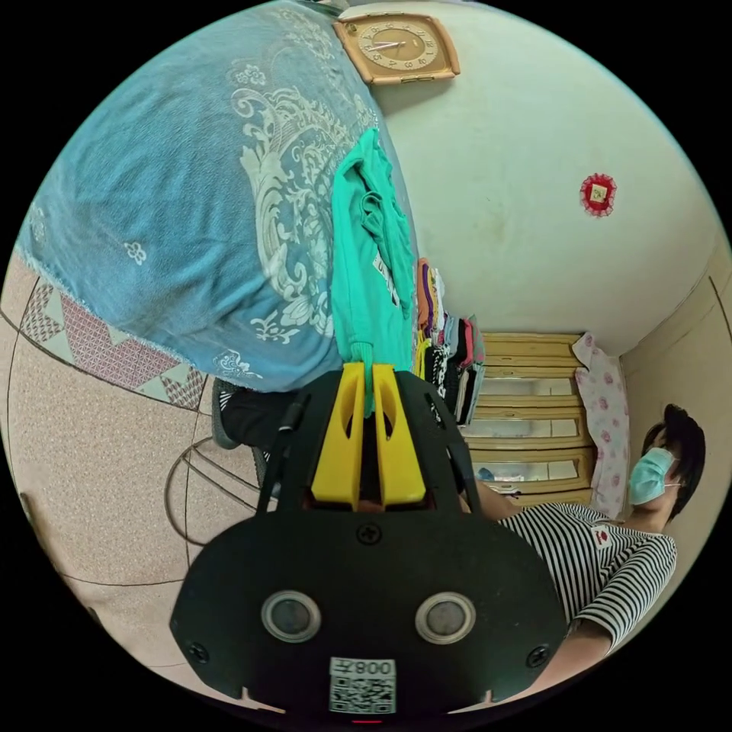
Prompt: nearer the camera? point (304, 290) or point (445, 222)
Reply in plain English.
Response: That would be point (304, 290).

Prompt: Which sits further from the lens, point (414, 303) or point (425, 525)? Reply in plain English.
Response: I think point (414, 303).

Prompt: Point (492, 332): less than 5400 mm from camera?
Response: Yes.

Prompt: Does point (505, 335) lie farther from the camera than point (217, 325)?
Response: Yes.

